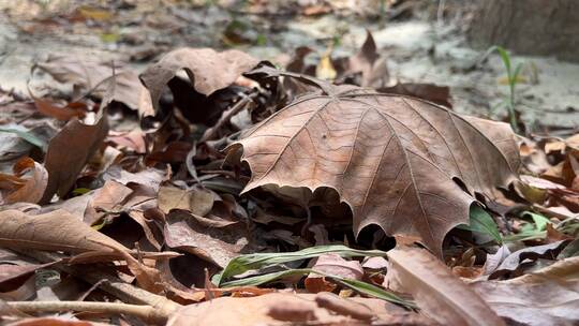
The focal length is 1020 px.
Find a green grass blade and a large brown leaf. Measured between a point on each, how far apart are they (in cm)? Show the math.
Green grass blade: at (337, 279), depth ≈ 48.0 cm
Large brown leaf: at (383, 158), depth ≈ 55.1 cm
Difference in the image plane ≈ 6.4 cm
Depth difference = 55.1 - 48.0 = 7.1 cm
Distance = √(difference in the image plane² + depth difference²) = √(6.4² + 7.1²) = 9.6 cm
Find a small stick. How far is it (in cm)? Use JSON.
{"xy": [227, 117], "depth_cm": 66.8}
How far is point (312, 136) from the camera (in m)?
0.559
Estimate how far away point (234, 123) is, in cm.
67.4
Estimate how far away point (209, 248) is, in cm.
53.2
